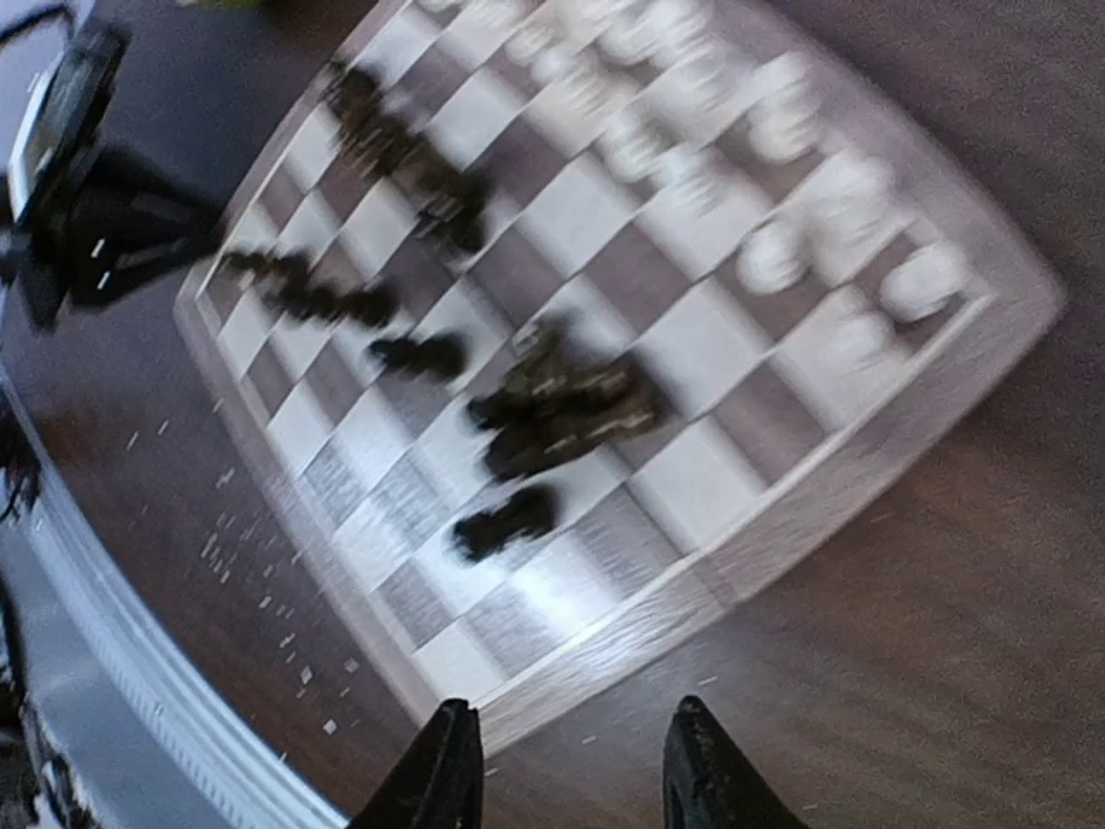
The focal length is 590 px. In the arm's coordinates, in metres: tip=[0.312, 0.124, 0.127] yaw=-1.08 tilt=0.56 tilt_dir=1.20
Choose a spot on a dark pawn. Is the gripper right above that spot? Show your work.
Dark pawn: at (527, 517)
Where the gripper would land: (694, 564)
Gap right in the picture ≈ -0.062 m
Gap up in the picture ≈ 0.016 m
Picture right, in the arm's axes = (cos(yaw), sin(yaw)) = (cos(-1.08), sin(-1.08)) = (0.471, -0.882)
Picture up, in the arm's axes = (-sin(yaw), cos(yaw)) = (0.882, 0.471)
Move = gap right × picture right + gap up × picture up = -0.062 × (0.471, -0.882) + 0.016 × (0.882, 0.471) = (-0.015, 0.062) m
Target = tip + move = (0.312, 0.124) + (-0.015, 0.062) = (0.297, 0.186) m
Length of the move = √((-0.015)² + 0.062²) = 0.064 m
Lined up (within 0.02 m)? 0.064 ≥ 0.02, so no
